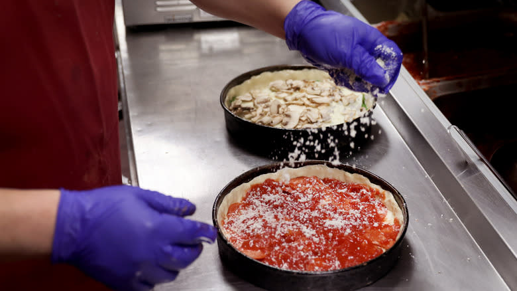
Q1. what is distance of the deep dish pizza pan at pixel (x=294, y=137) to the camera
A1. 112.7 centimeters.

